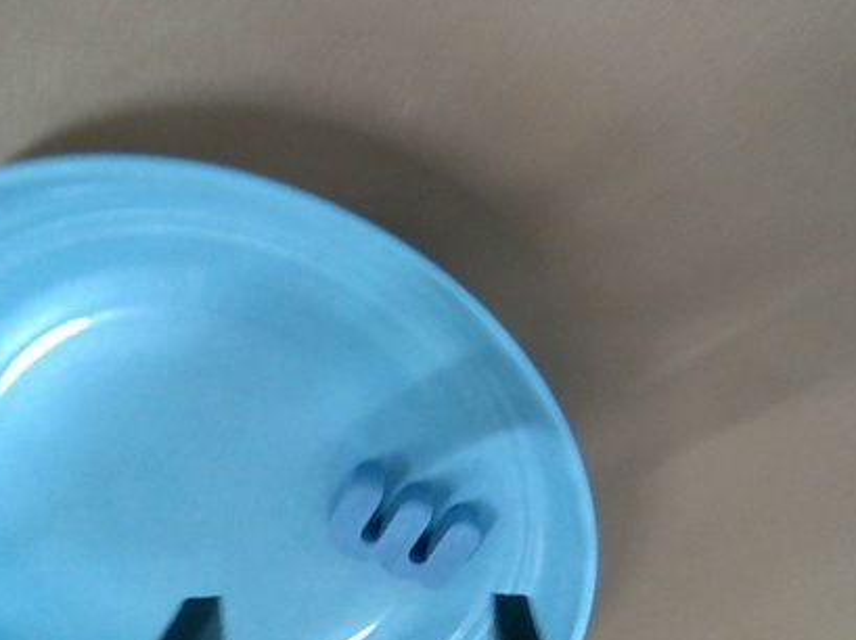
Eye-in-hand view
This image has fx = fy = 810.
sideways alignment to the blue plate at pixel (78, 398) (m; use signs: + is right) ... -0.07
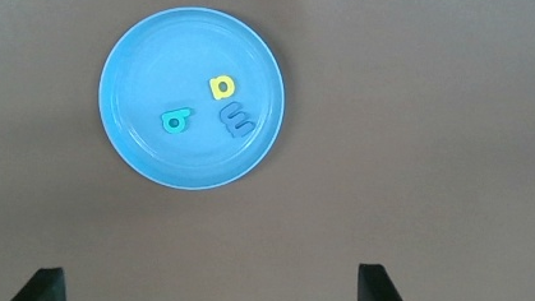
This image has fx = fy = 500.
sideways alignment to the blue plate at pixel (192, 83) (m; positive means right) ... -0.05
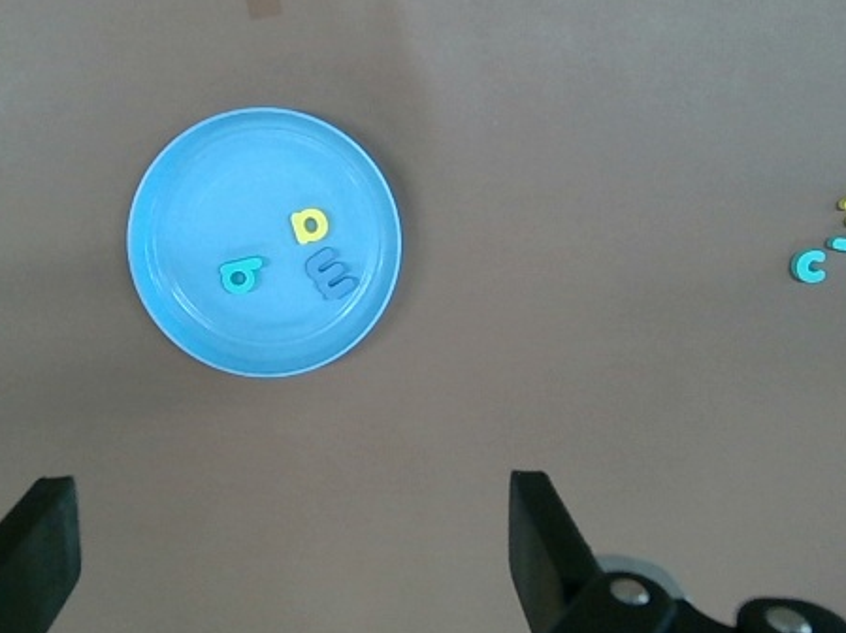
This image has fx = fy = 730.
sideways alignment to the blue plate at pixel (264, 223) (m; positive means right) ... -0.05
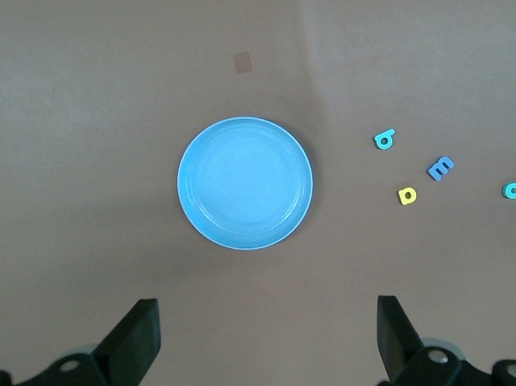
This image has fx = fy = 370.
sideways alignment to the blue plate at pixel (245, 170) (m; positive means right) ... -0.06
